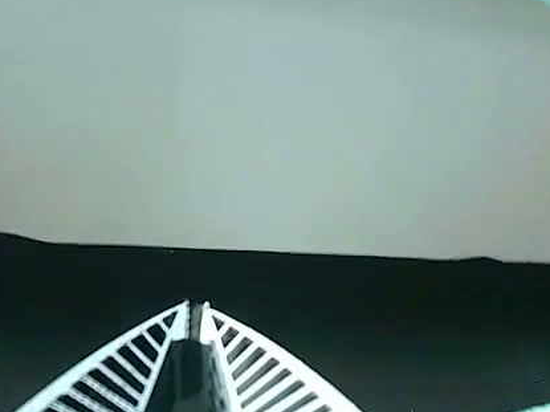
Of the two, the spot at (3, 232) and the spot at (135, 391), the one nearest the camera is the spot at (135, 391).
Along the camera's viewing axis, the spot at (546, 24) is 43.2 centimetres out.
Taking depth into account, the spot at (410, 240) and the spot at (3, 232) are 34.4 centimetres apart.
Between the spot at (231, 28) and the spot at (410, 240), the more distant from the lens is the spot at (410, 240).
The additional distance from the camera to the spot at (190, 184), beyond the spot at (119, 376), is 36.2 centimetres.
Between the spot at (190, 184) and the spot at (135, 391), the distance is 37.0 centimetres.
Between the spot at (546, 24) and the spot at (119, 376), the distance is 42.1 centimetres.
